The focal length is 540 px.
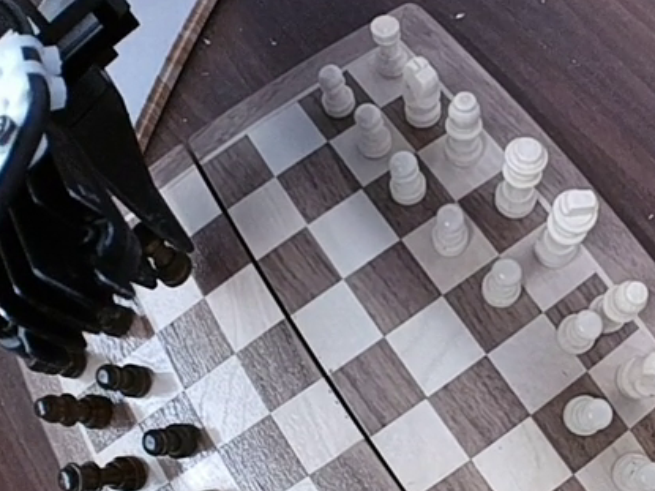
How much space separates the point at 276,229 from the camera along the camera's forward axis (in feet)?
0.799

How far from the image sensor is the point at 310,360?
0.724 ft

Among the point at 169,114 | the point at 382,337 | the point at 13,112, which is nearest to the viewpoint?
the point at 13,112

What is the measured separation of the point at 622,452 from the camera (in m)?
0.179

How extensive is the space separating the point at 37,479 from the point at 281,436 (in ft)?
0.549

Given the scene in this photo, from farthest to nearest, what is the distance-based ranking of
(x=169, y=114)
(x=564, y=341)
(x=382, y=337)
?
(x=169, y=114) > (x=382, y=337) > (x=564, y=341)

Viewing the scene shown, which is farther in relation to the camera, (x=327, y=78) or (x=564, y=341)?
(x=327, y=78)

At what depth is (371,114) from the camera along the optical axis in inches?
8.86

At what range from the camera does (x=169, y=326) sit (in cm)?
24.1

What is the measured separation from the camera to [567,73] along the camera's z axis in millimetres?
265

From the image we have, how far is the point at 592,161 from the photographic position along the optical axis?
246mm

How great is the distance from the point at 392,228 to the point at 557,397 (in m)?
0.100

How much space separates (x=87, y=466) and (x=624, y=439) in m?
0.218

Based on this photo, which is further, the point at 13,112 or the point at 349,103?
the point at 349,103

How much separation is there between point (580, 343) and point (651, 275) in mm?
50

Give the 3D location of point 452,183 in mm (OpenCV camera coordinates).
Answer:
(55, -28, 232)

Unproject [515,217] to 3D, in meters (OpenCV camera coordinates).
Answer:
(0.080, -0.013, 0.219)

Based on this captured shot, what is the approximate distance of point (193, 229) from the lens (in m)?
0.254

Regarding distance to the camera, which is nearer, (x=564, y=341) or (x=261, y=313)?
(x=564, y=341)

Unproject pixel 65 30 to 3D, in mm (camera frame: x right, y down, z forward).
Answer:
(-78, -62, 137)

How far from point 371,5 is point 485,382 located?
232 mm

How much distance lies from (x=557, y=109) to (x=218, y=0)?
23.3 centimetres

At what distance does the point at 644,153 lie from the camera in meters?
0.241
